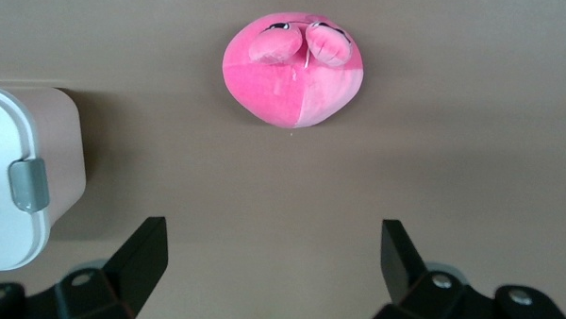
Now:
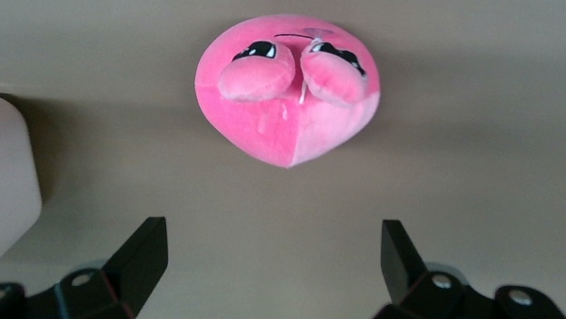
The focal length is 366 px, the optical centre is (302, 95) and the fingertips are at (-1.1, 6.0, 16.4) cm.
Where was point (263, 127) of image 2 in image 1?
[278, 90]
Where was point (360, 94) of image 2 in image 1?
[348, 53]
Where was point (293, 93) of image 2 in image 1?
[300, 60]
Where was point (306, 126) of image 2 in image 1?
[310, 86]
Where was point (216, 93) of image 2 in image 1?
[242, 67]
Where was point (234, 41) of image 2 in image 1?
[255, 28]
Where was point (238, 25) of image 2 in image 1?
[256, 20]
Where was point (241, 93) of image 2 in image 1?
[267, 52]
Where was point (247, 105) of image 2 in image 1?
[266, 72]
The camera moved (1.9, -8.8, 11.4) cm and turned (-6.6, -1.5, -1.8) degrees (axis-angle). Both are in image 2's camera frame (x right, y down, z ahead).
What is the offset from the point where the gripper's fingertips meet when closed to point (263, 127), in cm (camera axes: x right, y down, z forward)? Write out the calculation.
Same point in image 1: (278, 90)
Lens distortion: small
Corrected for the turn = (278, 90) rotated by (6.6, 1.5, 1.8) degrees = (288, 47)
Parallax in y = 47 − 127 = -80 px
Pixels from centre = 47 − 95 = -48 px
Depth = (focal length × move down − pixels from centre × move ahead) / parallax = (366 × (-8.8) − (-48) × 11.4) / (-80) = (-3220.8 − (-547.2)) / (-80) = -2673.6 / (-80) = 33.4 cm
Right of the camera = (x − centre x) × depth / focal length = (263 − 302) × 33.4 / 366 = -3.6 cm
Down from the camera = (y − centre y) × depth / focal length = (127 − 95) × 33.4 / 366 = 2.9 cm
Offset = (right, down, depth) − fingertips = (-3.6, 2.9, 33.4) − (-1.1, 6.0, 16.4) = (-2.5, -3.1, 17.0) cm
Would closing now pinch that exact spot? no
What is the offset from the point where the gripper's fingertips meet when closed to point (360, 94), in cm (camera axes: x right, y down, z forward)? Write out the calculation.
Same point in image 1: (348, 53)
Lens distortion: small
Corrected for the turn = (348, 53) rotated by (6.6, 1.5, 1.8) degrees = (361, 11)
Parallax in y = 11 − 94 = -83 px
Pixels from centre = 11 − 95 = -84 px
Depth = (focal length × move down − pixels from centre × move ahead) / parallax = (366 × (-8.8) − (-84) × 11.4) / (-83) = (-3220.8 − (-957.6)) / (-83) = -2263.2 / (-83) = 27.3 cm
Right of the camera = (x − centre x) × depth / focal length = (360 − 302) × 27.3 / 366 = 4.3 cm
Down from the camera = (y − centre y) × depth / focal length = (94 − 95) × 27.3 / 366 = -0.1 cm
Offset = (right, down, depth) − fingertips = (4.3, -0.1, 27.3) − (-1.1, 6.0, 16.4) = (5.4, -6.1, 10.9) cm
Would closing now pinch that exact spot? no
